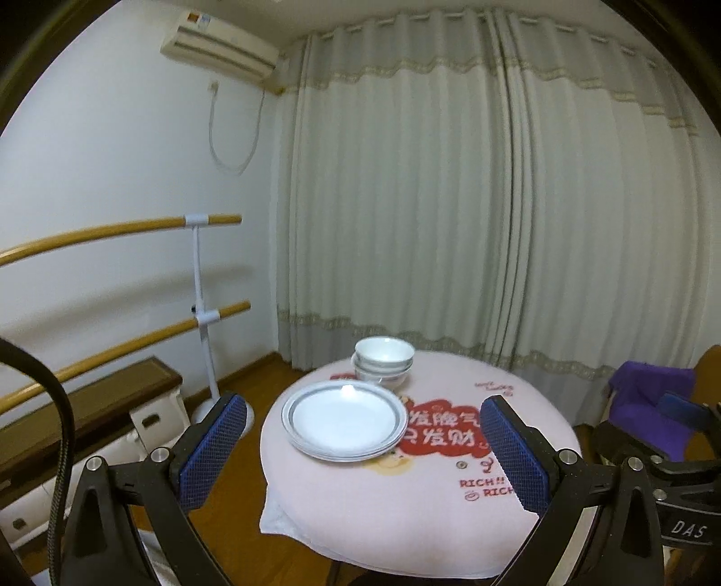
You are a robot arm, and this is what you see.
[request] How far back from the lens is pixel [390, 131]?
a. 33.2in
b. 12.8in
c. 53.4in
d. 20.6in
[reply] c.
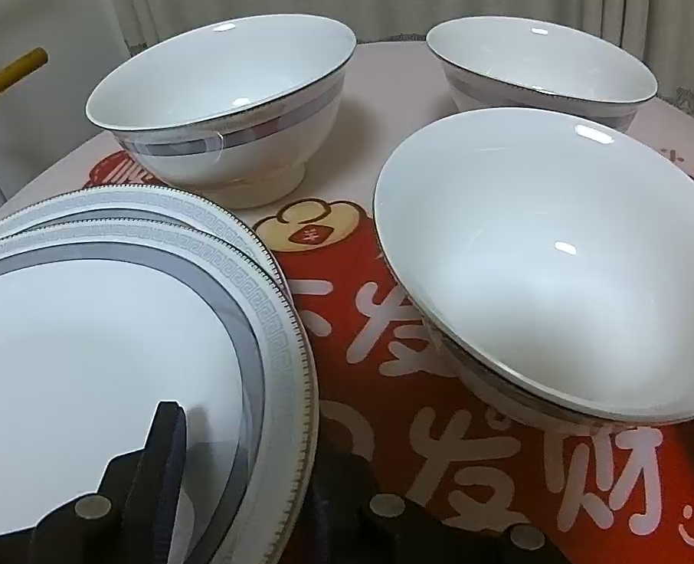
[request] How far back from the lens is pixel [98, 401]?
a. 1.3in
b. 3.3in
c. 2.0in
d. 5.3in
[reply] d.
